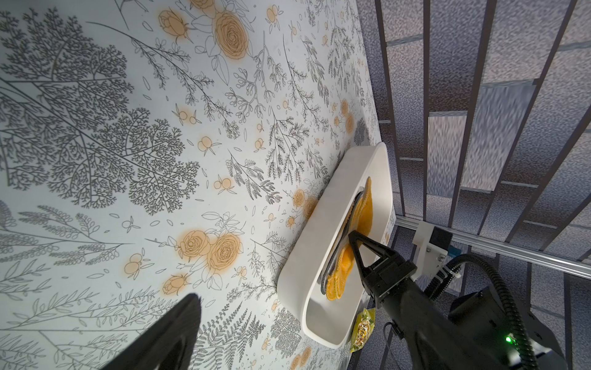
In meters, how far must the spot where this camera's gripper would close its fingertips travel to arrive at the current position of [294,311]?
0.233

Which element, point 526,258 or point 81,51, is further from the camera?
point 526,258

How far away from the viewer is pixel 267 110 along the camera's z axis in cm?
26.1

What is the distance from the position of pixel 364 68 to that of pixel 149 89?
41.7 cm

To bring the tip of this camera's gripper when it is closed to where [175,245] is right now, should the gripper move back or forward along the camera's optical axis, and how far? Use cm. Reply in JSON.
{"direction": "forward", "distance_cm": 10.5}

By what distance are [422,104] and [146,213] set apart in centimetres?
59.8

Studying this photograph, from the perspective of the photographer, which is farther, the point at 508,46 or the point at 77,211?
the point at 508,46

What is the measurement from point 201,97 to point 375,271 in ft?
1.007

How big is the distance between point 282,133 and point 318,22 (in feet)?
0.555

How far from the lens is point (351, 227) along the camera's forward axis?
38.2cm

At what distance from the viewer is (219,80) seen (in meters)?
0.207

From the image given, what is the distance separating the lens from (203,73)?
7.66 inches

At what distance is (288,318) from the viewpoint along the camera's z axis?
0.380m

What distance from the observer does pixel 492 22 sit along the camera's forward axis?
0.354 metres

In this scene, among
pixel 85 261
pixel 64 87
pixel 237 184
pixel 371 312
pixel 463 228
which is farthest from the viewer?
pixel 463 228

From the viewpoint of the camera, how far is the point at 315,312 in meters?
0.436

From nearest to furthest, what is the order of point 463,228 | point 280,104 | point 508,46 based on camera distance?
point 280,104 → point 508,46 → point 463,228

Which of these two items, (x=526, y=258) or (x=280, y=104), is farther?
(x=526, y=258)

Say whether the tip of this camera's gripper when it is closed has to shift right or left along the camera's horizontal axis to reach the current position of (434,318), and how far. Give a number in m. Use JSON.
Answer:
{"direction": "right", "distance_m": 0.049}

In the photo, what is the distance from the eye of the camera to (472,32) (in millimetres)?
375

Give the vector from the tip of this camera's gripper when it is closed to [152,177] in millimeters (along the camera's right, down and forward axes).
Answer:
(-124, -56, 82)

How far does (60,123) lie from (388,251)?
0.371m

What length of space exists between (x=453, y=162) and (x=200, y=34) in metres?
0.700

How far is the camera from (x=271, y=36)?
0.249 meters

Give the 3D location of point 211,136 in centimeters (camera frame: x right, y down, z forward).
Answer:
(-8.8, -4.5, 21.1)

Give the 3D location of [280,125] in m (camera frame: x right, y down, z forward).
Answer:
(-0.024, -0.074, 0.285)

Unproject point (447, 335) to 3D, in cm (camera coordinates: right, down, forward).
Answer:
(4.9, 4.7, 6.8)
